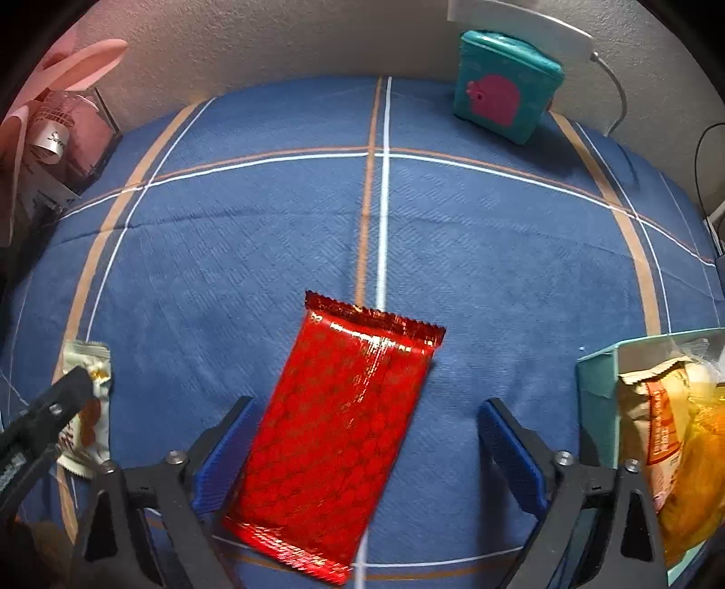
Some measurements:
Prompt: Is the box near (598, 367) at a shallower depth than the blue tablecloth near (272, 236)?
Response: Yes.

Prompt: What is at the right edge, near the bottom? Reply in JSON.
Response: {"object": "box of snack packets"}

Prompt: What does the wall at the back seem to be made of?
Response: painted plaster or concrete

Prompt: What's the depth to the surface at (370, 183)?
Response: The surface at (370, 183) sits about 5.8 in away.

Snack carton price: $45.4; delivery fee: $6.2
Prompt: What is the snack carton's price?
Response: $45.4

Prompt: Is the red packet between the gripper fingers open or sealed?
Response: sealed

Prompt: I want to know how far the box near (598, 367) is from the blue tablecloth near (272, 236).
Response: Just about 7.0 in.

